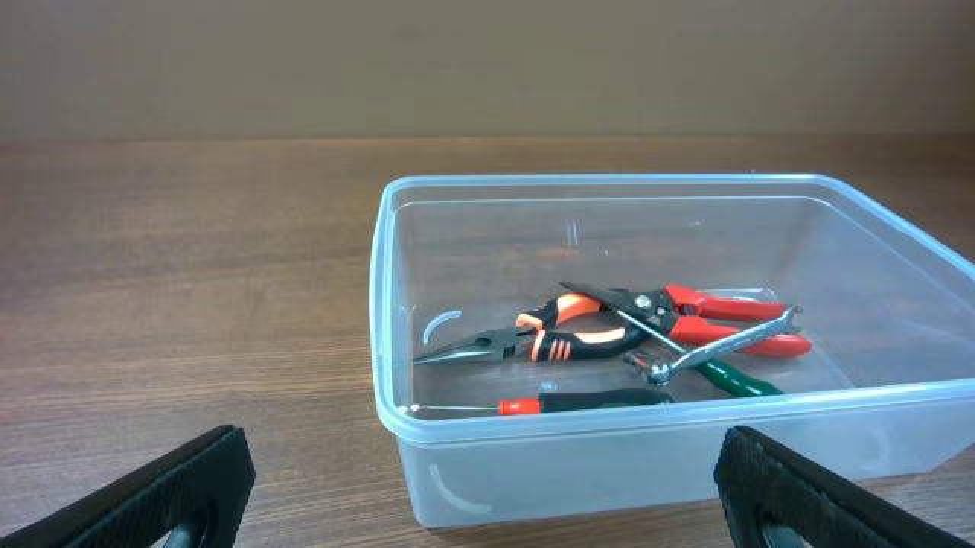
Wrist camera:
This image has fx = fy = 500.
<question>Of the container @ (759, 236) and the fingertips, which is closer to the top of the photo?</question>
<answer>The container @ (759, 236).</answer>
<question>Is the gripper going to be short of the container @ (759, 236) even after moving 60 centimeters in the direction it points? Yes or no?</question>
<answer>No.</answer>
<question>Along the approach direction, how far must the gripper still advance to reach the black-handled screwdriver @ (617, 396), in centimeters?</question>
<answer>~15.3 centimeters.</answer>
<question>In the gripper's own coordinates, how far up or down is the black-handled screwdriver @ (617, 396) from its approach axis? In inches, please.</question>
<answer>Down 4.5 inches.</answer>
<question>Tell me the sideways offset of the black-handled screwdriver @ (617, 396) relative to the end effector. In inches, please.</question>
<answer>Right 2.9 inches.</answer>
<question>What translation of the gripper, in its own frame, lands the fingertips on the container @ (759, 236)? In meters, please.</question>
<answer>Right 0.198 meters; down 0.061 meters; forward 0.266 meters.</answer>
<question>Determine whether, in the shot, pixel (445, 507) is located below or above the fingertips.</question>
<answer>Below.</answer>
